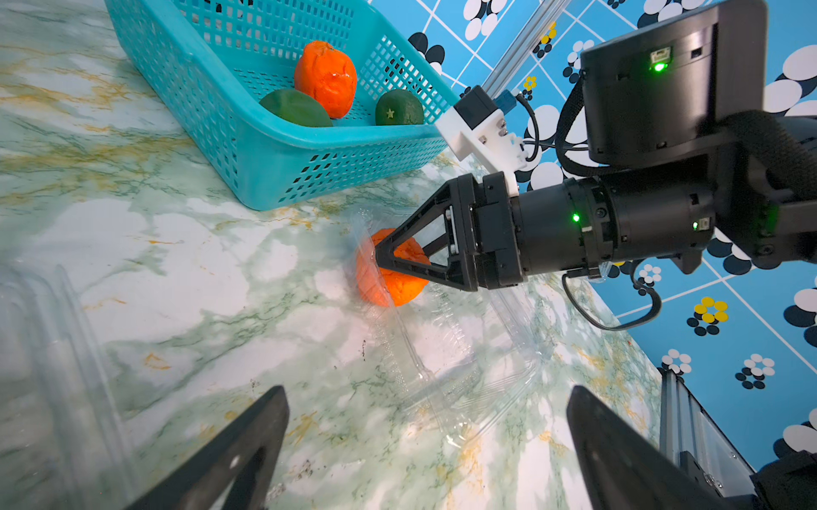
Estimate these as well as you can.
(1) Need to align with the teal basket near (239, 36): what's my horizontal and vertical correction? I need it in centimetres.
Solution: 20.6 centimeters to the left, 13.4 centimeters up
(2) Up or down from the gripper's aim in the wrist cam: how far to the orange near (324, 69)? I need it in centimetres.
Solution: 10.3 centimeters up
(3) To line the hand up with the green fruit near (287, 103), how far left or right, and how far up or down? I need it in centimetres.
Solution: 11.2 centimeters to the left, 7.6 centimeters up
(4) The orange near (324, 69), relative to the gripper: left side or right side?
Solution: left
(5) Question for the scene: gripper goes 42 centimeters ahead in its facing direction — is the orange near (324, 69) still beyond it?
Solution: nope
(6) How far ahead along the tool axis is the container near (466, 346) from the TCP? I need it in centimetres.
Solution: 15.4 centimeters
(7) How far do I need to slide sideways to line up with the container near (466, 346)? I need it in centimetres.
Solution: 4.6 centimeters to the right
(8) Suppose you drive the end effector forward by 37 centimeters. Would you still come up short of the green fruit near (287, 103)?
Solution: nope
